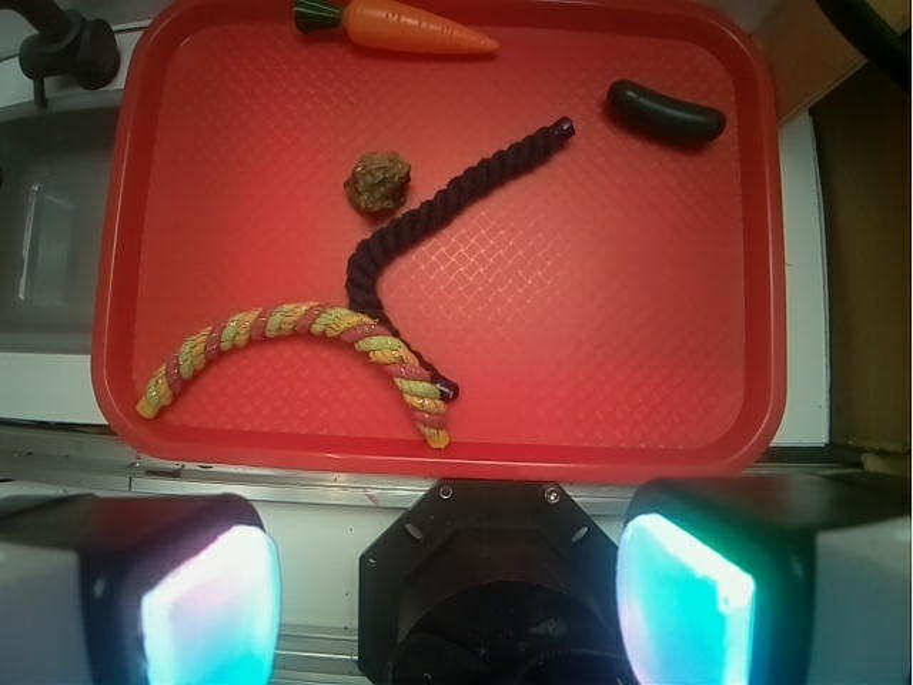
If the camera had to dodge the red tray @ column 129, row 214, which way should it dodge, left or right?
right
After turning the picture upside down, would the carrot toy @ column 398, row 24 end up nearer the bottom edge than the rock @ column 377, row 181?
yes
